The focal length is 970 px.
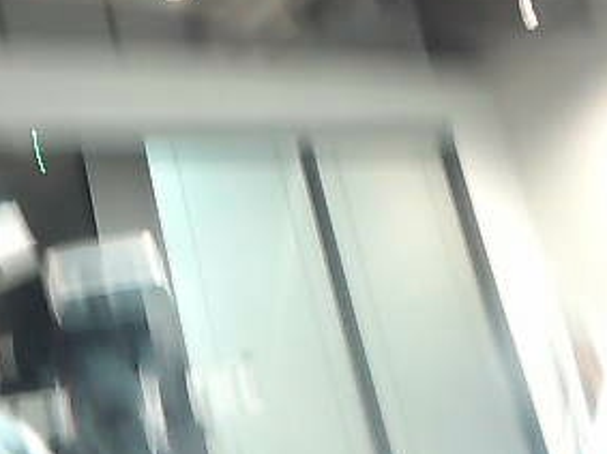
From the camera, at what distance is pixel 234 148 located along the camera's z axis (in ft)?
1.020

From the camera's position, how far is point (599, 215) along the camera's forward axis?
1.218 feet

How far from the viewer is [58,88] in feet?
0.968

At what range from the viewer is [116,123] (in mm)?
296

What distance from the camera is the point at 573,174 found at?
0.383 m
